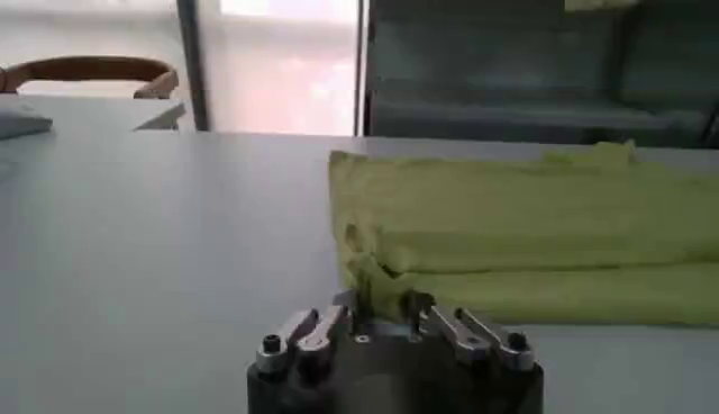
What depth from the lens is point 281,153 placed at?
17.98 inches

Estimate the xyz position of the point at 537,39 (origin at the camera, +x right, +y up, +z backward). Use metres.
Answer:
(0.630, 0.611, -1.310)

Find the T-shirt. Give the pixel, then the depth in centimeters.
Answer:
(528,243), 28.0 centimeters

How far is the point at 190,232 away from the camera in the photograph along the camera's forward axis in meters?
0.287

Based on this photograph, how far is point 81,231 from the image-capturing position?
0.282 metres

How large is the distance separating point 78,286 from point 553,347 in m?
0.282

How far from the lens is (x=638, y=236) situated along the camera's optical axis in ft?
0.969

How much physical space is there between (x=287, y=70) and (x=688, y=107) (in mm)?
1371

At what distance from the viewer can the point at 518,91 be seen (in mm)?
1302

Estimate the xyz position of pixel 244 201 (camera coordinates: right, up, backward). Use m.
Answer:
(-0.106, 0.009, -0.338)

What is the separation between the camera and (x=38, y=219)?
0.294 m

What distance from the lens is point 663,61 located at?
1.181 m

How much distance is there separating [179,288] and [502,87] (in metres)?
1.375

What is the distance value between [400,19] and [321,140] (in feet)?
3.111

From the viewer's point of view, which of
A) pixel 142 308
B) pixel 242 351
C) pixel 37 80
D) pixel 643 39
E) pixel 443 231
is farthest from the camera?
pixel 37 80

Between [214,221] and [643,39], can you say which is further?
[643,39]

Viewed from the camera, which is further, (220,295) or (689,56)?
(689,56)

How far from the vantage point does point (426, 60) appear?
1324 mm
